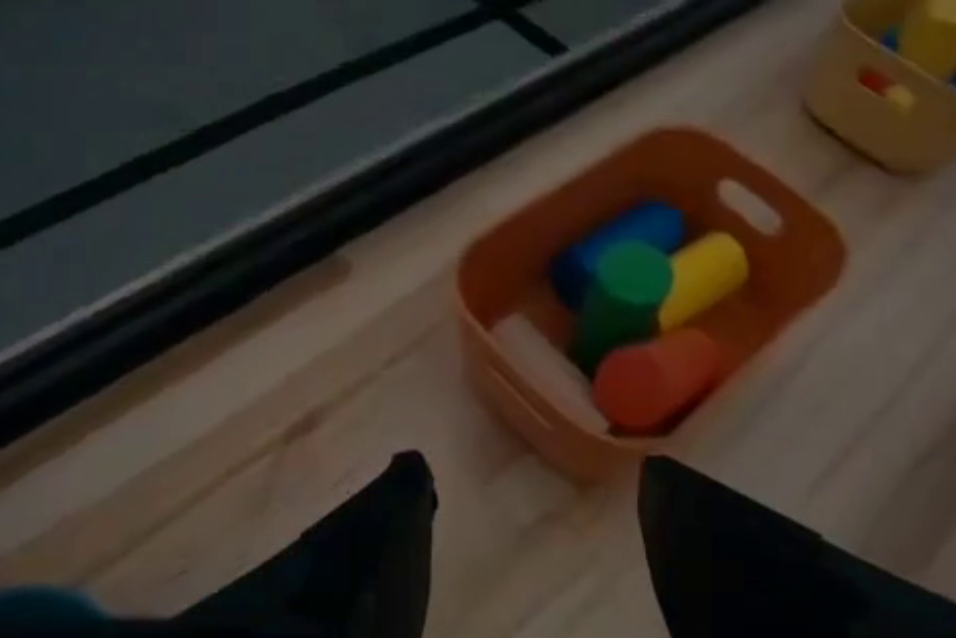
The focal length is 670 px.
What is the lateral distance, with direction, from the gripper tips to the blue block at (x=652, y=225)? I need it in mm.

Approximately 65 millimeters to the right.

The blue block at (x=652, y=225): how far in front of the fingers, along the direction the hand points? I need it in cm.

I'd say 21.0 centimeters.

